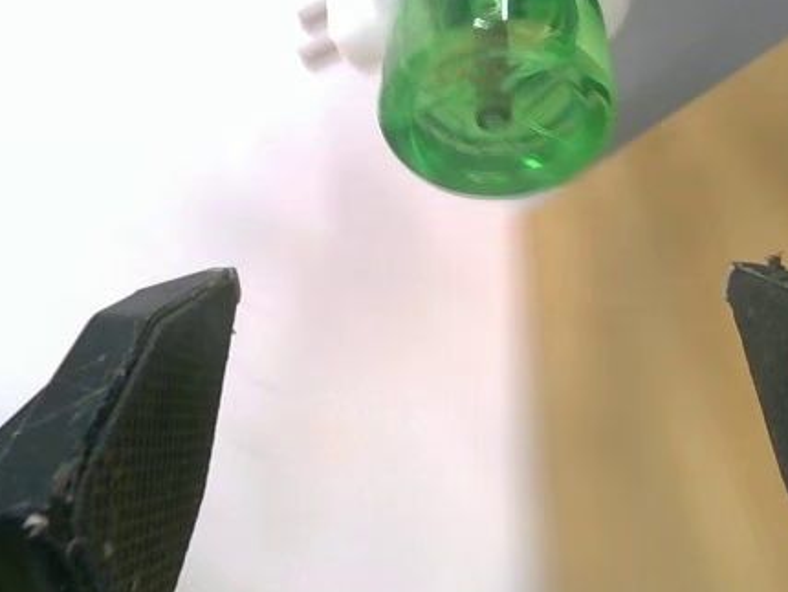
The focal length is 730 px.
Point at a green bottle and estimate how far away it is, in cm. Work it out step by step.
Pixel: (497, 96)
Edge pixels: (387, 55), (612, 83)
Size in the image = sqrt((612 - 387)**2 + (83 - 55)**2) = 227 px
Actual size ~ 4.1 cm
Distance = focal length * actual size / size in the image = 730 * 4.1 / 227 = 13.2 cm
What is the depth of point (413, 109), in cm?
13.1
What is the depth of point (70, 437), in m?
0.062
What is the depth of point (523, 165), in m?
0.138
